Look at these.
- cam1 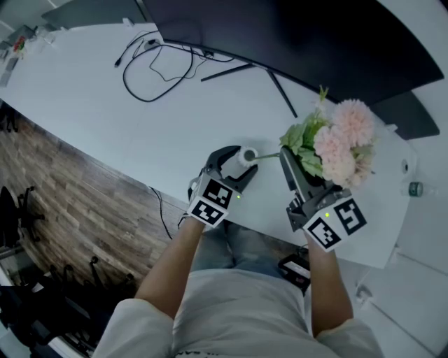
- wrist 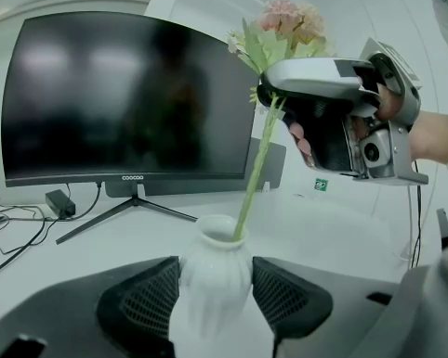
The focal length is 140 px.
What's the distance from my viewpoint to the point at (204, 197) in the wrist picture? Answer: I'd estimate 48.2 cm.
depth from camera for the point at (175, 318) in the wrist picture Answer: Depth: 10.8 cm.
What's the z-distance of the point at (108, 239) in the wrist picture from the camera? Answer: Estimated at 20.0 cm.
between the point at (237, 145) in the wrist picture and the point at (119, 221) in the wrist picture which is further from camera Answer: The point at (237, 145) in the wrist picture is more distant.
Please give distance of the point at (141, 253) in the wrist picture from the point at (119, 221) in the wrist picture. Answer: Estimated: 12.4 cm.
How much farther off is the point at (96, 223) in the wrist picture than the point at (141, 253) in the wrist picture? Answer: About 3.4 cm further away.
